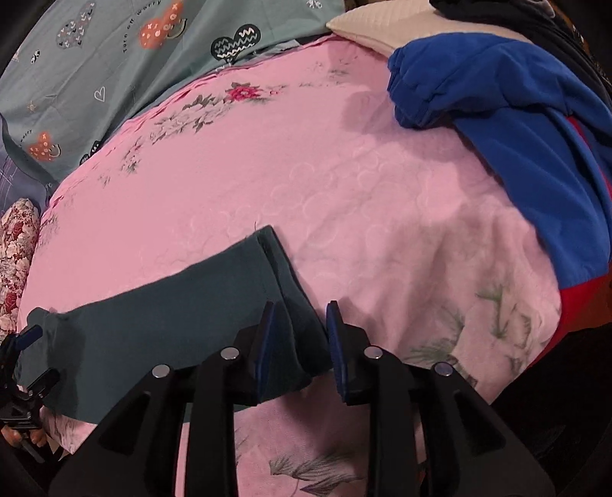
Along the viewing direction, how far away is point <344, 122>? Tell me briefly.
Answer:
About 249 mm from the camera.
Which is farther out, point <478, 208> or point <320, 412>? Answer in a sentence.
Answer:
Point <478, 208> is farther.
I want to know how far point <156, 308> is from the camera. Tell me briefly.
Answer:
Estimated at 145 mm.
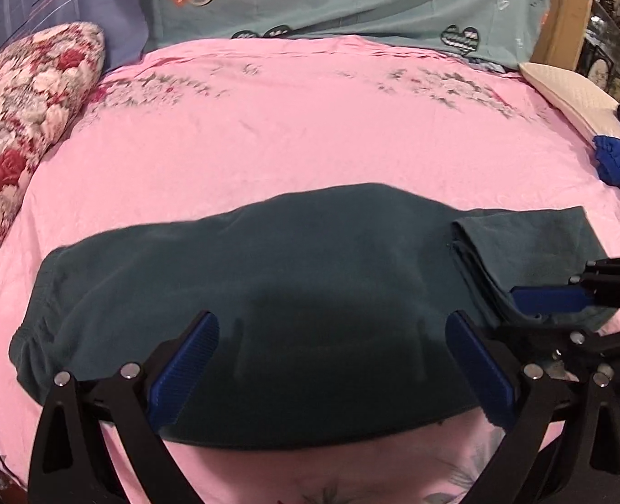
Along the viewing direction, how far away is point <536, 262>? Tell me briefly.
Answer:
About 162 mm from the camera.
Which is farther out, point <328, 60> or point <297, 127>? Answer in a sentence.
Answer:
Point <328, 60> is farther.
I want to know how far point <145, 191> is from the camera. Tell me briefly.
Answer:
Estimated at 240 mm.
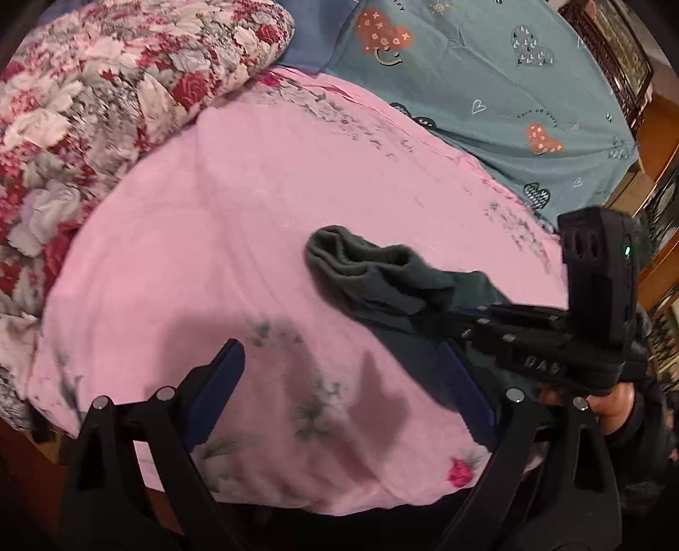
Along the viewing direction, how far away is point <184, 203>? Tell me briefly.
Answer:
About 201 mm from the camera.
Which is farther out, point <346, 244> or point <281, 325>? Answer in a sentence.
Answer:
Point <346, 244> is farther.
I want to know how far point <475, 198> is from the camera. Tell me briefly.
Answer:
Estimated at 537 mm.
